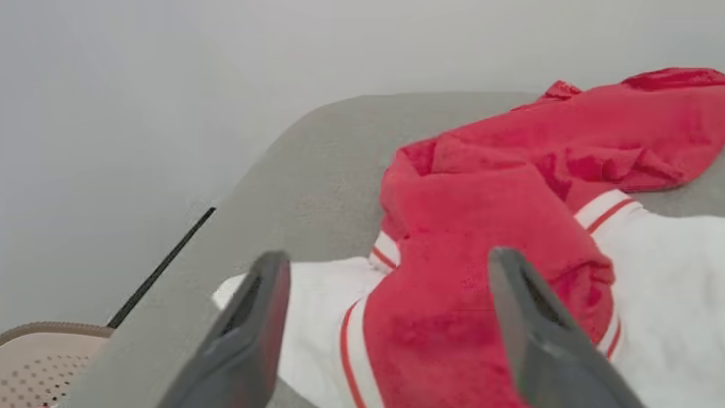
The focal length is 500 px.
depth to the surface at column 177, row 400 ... 7.0 cm
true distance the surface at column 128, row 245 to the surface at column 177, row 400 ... 82.4 cm
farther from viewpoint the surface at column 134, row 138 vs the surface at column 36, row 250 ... the surface at column 134, row 138
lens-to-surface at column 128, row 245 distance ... 81.8 cm
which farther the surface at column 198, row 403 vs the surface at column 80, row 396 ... the surface at column 80, row 396
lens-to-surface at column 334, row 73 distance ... 66.2 cm
